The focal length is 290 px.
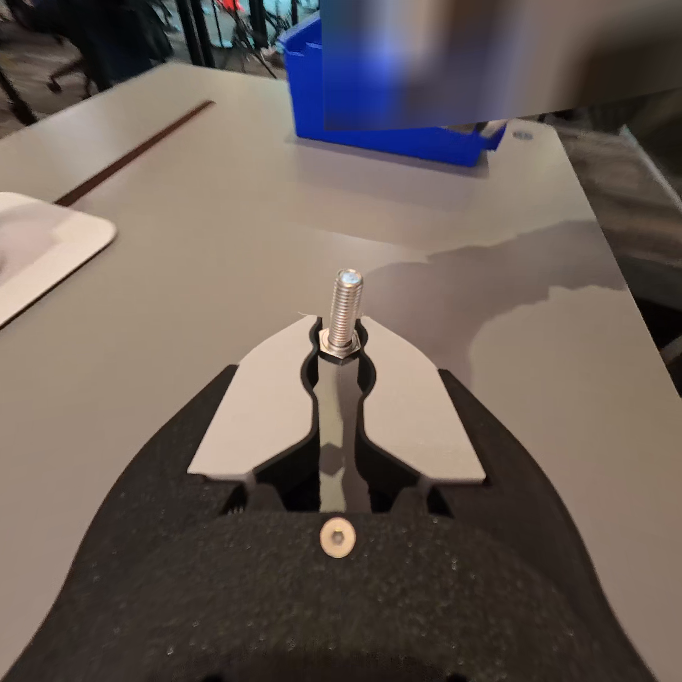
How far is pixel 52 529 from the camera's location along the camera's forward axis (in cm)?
15.1

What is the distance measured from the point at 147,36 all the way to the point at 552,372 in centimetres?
369.2

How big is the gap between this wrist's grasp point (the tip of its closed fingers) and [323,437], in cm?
8.5

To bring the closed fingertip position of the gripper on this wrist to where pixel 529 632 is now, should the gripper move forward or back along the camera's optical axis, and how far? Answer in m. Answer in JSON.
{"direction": "back", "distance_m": 0.104}

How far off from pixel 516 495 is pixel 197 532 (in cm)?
6.3

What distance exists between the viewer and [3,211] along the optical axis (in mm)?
284

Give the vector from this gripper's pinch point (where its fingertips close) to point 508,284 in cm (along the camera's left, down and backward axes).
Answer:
(-16.4, -4.5, -13.5)

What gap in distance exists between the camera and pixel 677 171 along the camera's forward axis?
6.026 ft

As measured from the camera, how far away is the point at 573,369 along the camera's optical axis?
228 mm

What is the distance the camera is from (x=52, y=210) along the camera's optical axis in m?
0.29

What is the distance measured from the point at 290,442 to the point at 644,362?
311 mm

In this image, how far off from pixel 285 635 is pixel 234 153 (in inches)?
18.72

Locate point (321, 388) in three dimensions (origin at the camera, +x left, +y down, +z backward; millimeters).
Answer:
(14, 34, -206)

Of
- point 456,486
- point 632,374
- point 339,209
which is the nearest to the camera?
point 456,486

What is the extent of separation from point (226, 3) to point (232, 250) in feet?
17.30

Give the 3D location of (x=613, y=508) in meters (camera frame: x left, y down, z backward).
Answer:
(-0.165, 0.101, -0.174)

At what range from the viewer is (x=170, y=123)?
0.42m

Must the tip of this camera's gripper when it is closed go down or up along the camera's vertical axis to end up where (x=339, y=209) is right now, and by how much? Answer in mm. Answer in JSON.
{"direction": "up", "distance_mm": 143}

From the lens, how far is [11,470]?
164 mm

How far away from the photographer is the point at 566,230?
33.6 cm

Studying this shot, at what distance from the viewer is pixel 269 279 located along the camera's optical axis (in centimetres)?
26.2

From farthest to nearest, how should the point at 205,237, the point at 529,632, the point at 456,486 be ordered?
the point at 205,237 → the point at 456,486 → the point at 529,632

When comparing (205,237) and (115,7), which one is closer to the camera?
(205,237)

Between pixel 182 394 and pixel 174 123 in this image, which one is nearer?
pixel 182 394

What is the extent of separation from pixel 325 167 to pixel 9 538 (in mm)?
435

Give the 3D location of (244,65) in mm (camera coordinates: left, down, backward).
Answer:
(954, -2732, -2841)

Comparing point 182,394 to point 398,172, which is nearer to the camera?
point 182,394
